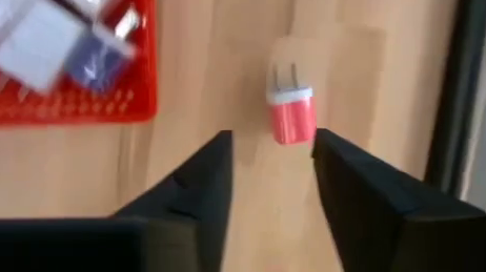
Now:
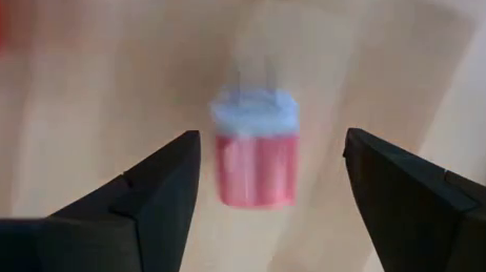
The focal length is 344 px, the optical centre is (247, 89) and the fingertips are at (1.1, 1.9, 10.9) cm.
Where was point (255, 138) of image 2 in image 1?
[291, 103]
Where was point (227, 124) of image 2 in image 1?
[275, 100]
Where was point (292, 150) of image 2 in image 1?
[312, 106]
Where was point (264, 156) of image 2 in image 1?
[298, 112]
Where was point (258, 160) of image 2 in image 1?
[295, 115]
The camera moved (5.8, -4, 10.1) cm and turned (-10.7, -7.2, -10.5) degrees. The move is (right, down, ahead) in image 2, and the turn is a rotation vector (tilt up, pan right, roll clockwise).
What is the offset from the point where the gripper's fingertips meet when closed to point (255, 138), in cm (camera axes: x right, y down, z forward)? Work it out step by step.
In image 1: (291, 103)
Lens distortion: small
Without the rotation = (291, 103) rotated by (10.7, 7.2, 10.5) degrees = (339, 50)
Parallax in y = 50 − 138 = -88 px
Pixels from centre = 50 − 89 = -39 px
Depth = (focal length × move down − pixels from centre × move ahead) ÷ parallax = (344 × (-4) − (-39) × 10.1) ÷ (-88) = (-1376 − (-393.9)) ÷ (-88) = -982.1 ÷ (-88) = 11.2 cm
Right of the camera = (x − centre x) × depth ÷ focal length = (255 − 247) × 11.2 ÷ 344 = 0.3 cm
Down from the camera = (y − centre y) × depth ÷ focal length = (138 − 89) × 11.2 ÷ 344 = 1.6 cm
Offset = (right, down, depth) − fingertips = (0.3, 1.6, 11.2) − (1.1, 1.9, 10.9) = (-0.8, -0.3, 0.3) cm
Between the fingers? yes
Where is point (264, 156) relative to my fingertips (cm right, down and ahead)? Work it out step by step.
In image 1: (298, 112)
Lens distortion: small
Without the rotation = (298, 112) rotated by (10.7, 7.2, 10.5) degrees = (344, 61)
Parallax in y = 61 − 156 = -95 px
Pixels from centre = 61 − 89 = -28 px
Depth = (focal length × move down − pixels from centre × move ahead) ÷ parallax = (344 × (-4) − (-28) × 10.1) ÷ (-95) = (-1376 − (-282.8)) ÷ (-95) = -1093.2 ÷ (-95) = 11.5 cm
Right of the camera = (x − centre x) × depth ÷ focal length = (264 − 247) × 11.5 ÷ 344 = 0.6 cm
Down from the camera = (y − centre y) × depth ÷ focal length = (156 − 89) × 11.5 ÷ 344 = 2.2 cm
Offset = (right, down, depth) − fingertips = (0.6, 2.2, 11.5) − (1.1, 1.9, 10.9) = (-0.5, 0.3, 0.6) cm
Between the fingers? yes
